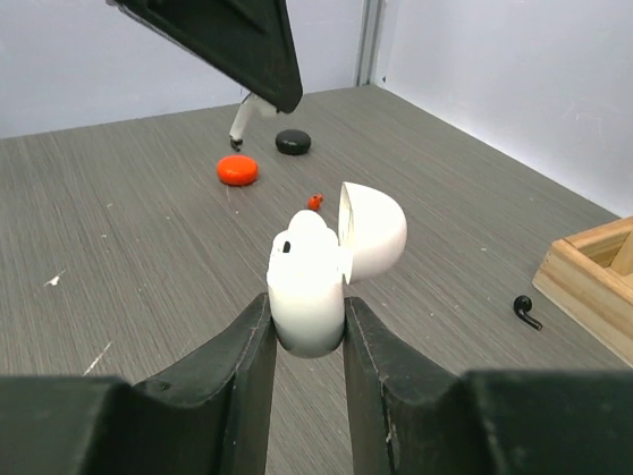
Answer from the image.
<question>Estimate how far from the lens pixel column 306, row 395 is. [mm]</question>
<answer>Maybe 314 mm.</answer>
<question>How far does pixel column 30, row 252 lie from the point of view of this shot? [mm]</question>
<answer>It's roughly 412 mm from the lens.</answer>
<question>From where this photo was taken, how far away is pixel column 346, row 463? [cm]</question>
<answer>28 cm.</answer>
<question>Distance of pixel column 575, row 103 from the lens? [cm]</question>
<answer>About 59 cm from the camera.</answer>
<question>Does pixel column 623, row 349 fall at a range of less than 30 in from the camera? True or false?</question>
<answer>True.</answer>
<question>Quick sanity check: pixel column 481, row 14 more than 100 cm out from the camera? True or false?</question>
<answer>False.</answer>
